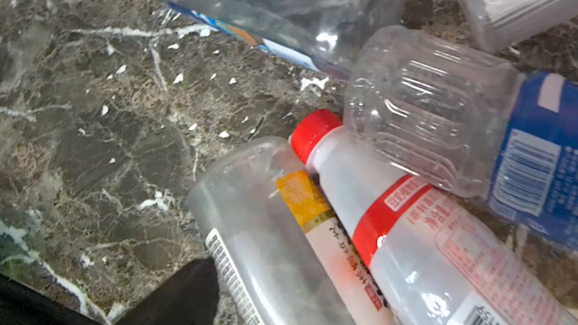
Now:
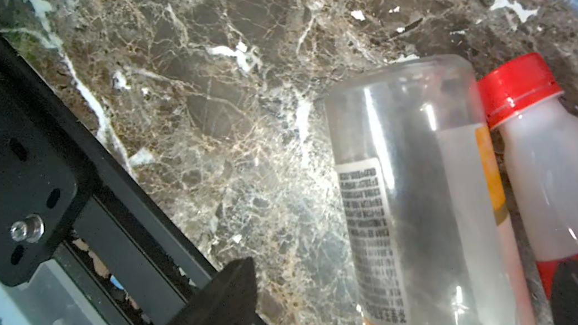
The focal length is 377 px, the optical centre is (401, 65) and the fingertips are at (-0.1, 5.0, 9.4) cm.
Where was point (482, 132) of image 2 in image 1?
[284, 177]
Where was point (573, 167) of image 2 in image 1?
[348, 171]
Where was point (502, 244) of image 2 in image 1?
[316, 242]
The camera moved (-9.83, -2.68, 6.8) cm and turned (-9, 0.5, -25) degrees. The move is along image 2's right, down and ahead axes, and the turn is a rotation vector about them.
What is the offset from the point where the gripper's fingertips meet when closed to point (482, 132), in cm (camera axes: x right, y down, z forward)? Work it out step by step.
Match in image 1: (284, 177)
Lens distortion: small
Without the rotation = (284, 177) rotated by (9, -0.5, 25) degrees = (260, 58)
Disparity in x = 260 − 482 = -222 px
Pixels from centre = 260 − 401 = -141 px
Depth = (focal length × move right − pixels from centre × move ahead) ÷ disparity = (377 × (-9.83) − (-141) × 6.8) ÷ (-222) = (-3705.91 − (-958.8)) ÷ (-222) = -2747.11 ÷ (-222) = 12.4 cm
Right of the camera = (x − centre x) × depth ÷ focal length = (482 − 401) × 12.4 ÷ 377 = 2.7 cm
Down from the camera = (y − centre y) × depth ÷ focal length = (132 − 65) × 12.4 ÷ 377 = 2.2 cm
Offset = (right, down, depth) − fingertips = (2.7, 2.2, 12.4) − (-0.1, 5.0, 9.4) = (2.8, -2.8, 3.0) cm
Between the fingers? no
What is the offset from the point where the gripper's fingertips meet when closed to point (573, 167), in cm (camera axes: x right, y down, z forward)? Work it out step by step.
Match in image 1: (348, 171)
Lens distortion: small
Without the rotation = (348, 171) rotated by (9, -0.5, 25) degrees = (320, 79)
Disparity in x = 320 − 573 = -253 px
Pixels from centre = 320 − 401 = -81 px
Depth = (focal length × move right − pixels from centre × move ahead) ÷ disparity = (377 × (-9.83) − (-81) × 6.8) ÷ (-253) = (-3705.91 − (-550.8)) ÷ (-253) = -3155.11 ÷ (-253) = 12.5 cm
Right of the camera ≈ 5.7 cm
Down from the camera ≈ 3.2 cm
Offset = (right, down, depth) − fingertips = (5.7, 3.2, 12.5) − (-0.1, 5.0, 9.4) = (5.8, -1.8, 3.1) cm
Between the fingers? no
